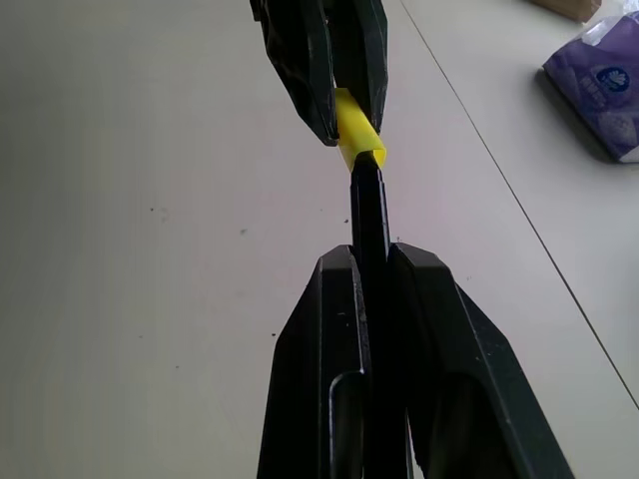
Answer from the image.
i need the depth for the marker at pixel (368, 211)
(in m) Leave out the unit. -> 0.099
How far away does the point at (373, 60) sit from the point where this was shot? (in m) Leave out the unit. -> 0.117
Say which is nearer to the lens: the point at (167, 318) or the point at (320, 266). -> point at (320, 266)
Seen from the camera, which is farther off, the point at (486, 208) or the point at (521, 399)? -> point at (486, 208)
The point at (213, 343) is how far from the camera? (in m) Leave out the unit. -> 0.202
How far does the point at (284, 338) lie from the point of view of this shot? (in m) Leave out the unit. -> 0.067
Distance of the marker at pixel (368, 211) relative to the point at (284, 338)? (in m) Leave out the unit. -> 0.044
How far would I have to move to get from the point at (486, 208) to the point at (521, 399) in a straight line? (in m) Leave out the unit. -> 0.256
